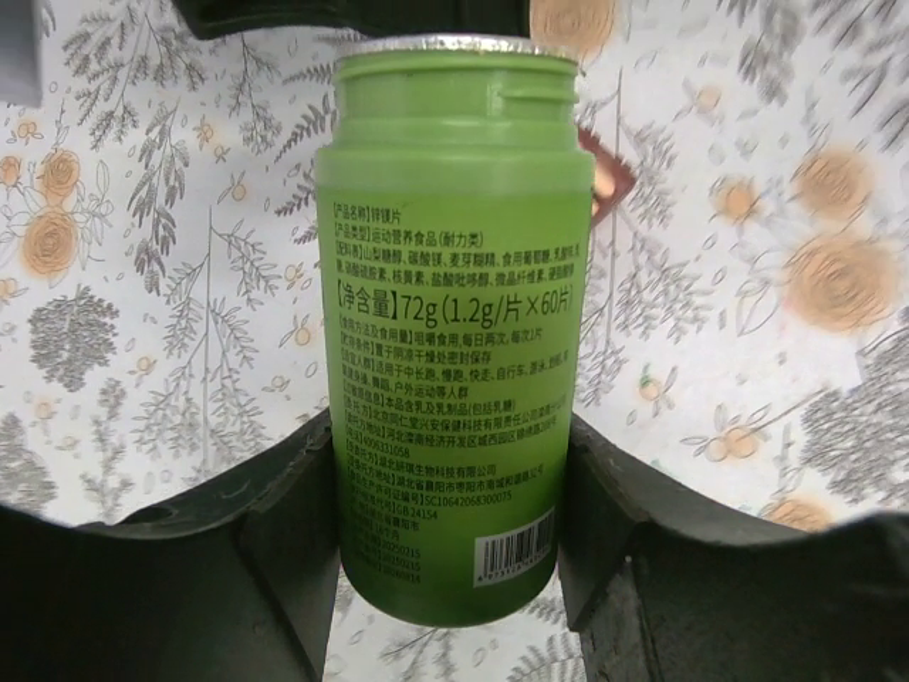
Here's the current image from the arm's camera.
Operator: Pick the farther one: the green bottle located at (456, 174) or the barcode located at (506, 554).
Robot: the barcode
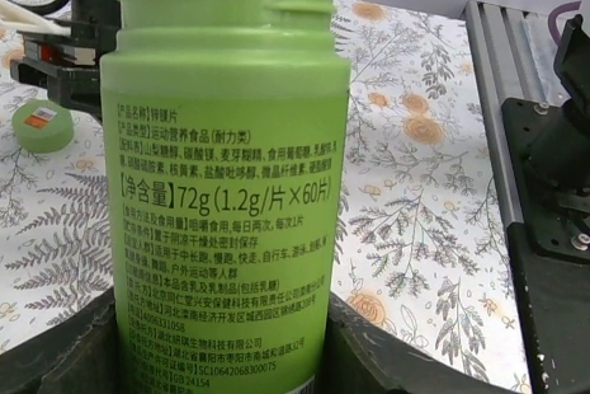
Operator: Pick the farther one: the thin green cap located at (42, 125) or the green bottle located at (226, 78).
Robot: the thin green cap
